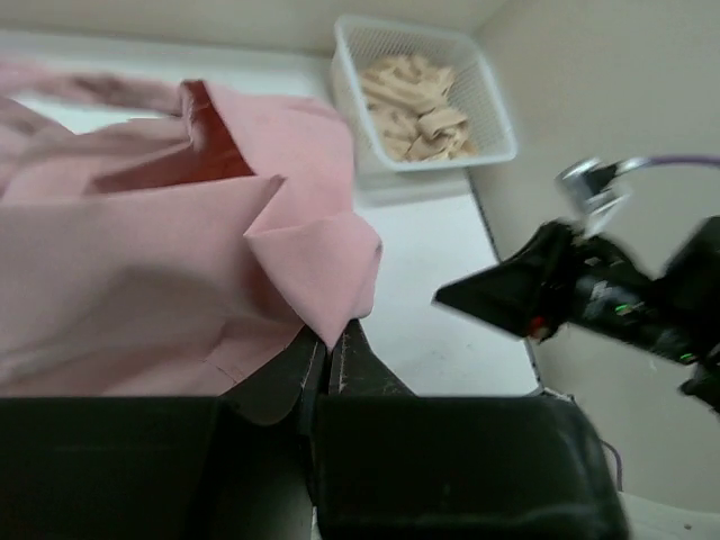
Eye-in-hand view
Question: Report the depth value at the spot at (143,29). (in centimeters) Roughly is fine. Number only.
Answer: 59

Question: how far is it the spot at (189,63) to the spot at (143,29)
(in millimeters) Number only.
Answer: 70

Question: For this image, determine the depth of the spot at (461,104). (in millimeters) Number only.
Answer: 887

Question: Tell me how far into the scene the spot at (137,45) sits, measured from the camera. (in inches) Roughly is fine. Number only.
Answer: 24

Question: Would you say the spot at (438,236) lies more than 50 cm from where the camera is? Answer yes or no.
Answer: Yes.

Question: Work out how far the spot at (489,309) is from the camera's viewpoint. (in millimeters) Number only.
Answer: 381

